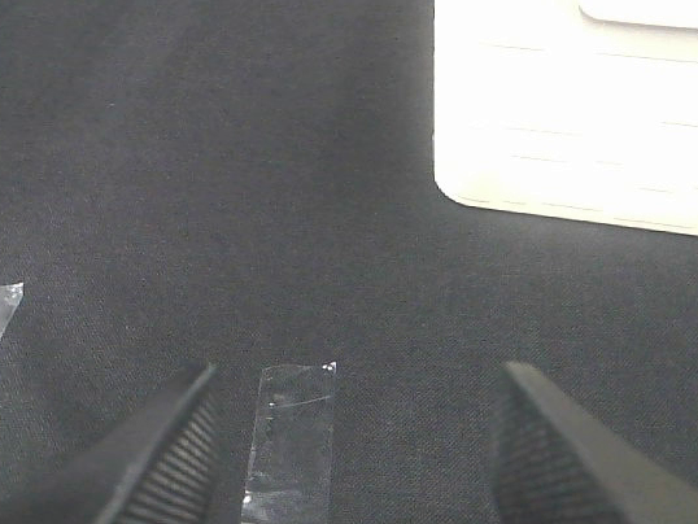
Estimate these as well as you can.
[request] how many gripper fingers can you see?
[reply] two
[request] Of the two, point (x=661, y=388) and point (x=145, y=441), which one is farther back?
[reply] point (x=661, y=388)
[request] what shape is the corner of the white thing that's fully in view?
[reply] It's rounded.
[request] What's the z-distance of point (x=356, y=327) from the camera in centimetres?
[reply] 40.4
[request] how far between point (x=334, y=192) and the white plastic box located at (x=600, y=121)
[centimetres]
[reply] 18.6
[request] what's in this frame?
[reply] A wrist-camera view of a dark woven surface with clear tape stuck to it, a white object in the upper right, and two ridged gripper fingers at the bottom.
